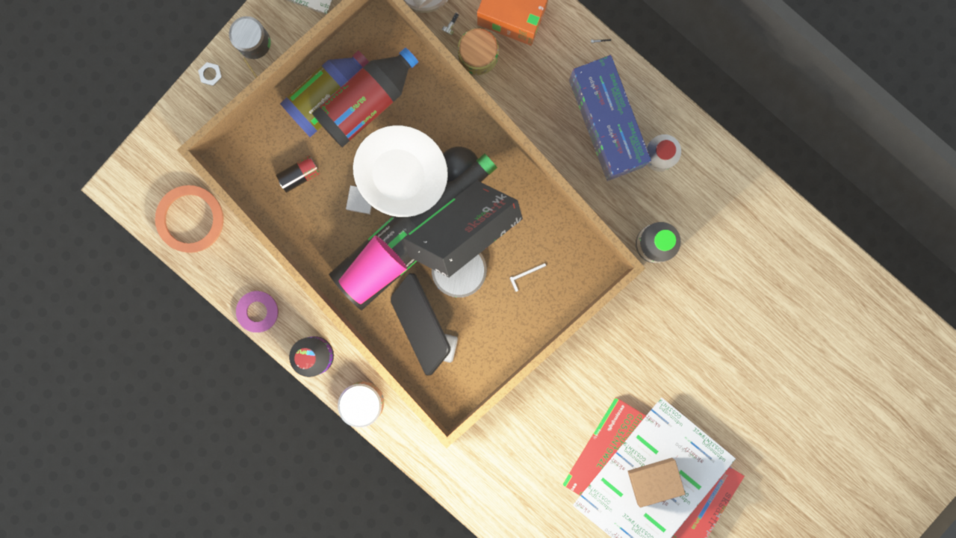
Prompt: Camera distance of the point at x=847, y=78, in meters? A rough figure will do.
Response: around 3.8 m

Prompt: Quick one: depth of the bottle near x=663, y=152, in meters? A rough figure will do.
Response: around 3.8 m

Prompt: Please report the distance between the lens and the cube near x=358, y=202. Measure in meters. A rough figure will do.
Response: around 3.9 m

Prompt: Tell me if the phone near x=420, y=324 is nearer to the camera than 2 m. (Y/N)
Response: N

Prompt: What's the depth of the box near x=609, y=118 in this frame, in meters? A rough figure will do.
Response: around 3.8 m

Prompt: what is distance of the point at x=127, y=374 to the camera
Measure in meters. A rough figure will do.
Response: around 4.7 m

